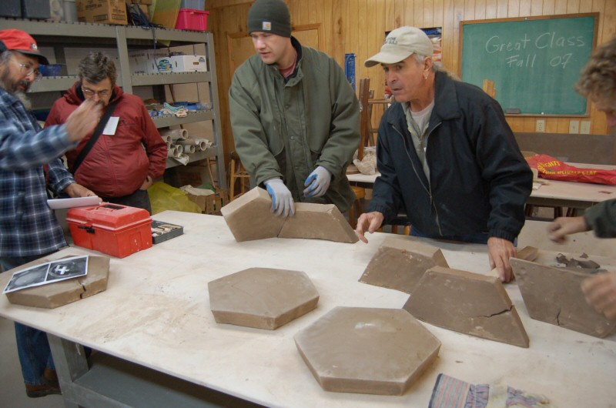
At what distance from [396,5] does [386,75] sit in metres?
3.51

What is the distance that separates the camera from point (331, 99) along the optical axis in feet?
7.16

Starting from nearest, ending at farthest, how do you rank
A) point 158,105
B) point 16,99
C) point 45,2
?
1. point 16,99
2. point 45,2
3. point 158,105

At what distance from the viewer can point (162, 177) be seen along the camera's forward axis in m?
4.70

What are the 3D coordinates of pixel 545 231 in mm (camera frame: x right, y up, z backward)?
(1171, -135, -2238)

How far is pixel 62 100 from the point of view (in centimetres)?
249

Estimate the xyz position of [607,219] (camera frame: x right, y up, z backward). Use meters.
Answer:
(0.80, -0.04, -1.21)

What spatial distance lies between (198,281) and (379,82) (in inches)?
156

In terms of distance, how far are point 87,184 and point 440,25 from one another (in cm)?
371

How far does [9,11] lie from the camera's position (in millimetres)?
2734

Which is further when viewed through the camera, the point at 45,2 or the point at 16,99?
the point at 45,2

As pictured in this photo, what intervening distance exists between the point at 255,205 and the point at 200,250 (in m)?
0.29

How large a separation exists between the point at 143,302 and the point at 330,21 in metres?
4.48

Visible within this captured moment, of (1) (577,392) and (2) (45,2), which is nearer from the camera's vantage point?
(1) (577,392)

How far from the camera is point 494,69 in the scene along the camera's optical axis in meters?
4.50

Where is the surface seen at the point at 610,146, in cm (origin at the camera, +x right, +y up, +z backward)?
(249, 47, -374)

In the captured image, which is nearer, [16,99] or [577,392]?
[577,392]

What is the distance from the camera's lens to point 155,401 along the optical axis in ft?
4.28

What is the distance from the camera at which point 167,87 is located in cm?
484

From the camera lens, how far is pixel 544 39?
4.24m

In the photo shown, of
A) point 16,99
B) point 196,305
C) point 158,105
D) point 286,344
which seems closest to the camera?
point 286,344

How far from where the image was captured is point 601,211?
123cm

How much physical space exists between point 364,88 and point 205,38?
1.69m
